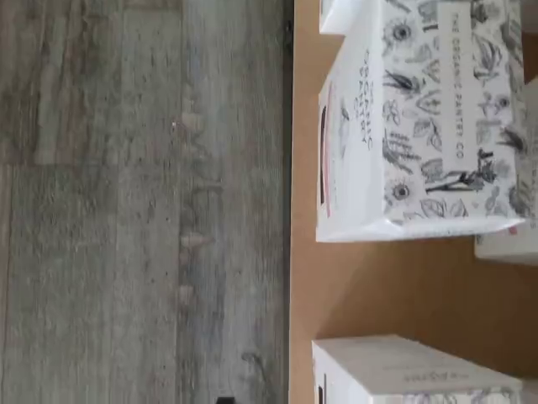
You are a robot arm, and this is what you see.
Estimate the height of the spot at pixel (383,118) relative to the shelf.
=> ~18.2 cm.
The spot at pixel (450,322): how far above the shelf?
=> ~0.0 cm.
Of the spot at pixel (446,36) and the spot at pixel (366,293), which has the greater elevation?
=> The spot at pixel (446,36).
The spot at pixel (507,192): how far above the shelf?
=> ~18.8 cm.
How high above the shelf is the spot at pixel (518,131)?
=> ~18.5 cm.
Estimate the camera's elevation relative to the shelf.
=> ~39.3 cm.
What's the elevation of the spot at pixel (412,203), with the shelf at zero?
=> ~18.5 cm.
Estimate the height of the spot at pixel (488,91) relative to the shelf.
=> ~18.6 cm.
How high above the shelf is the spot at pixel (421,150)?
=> ~18.5 cm.
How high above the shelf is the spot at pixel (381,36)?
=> ~18.1 cm.
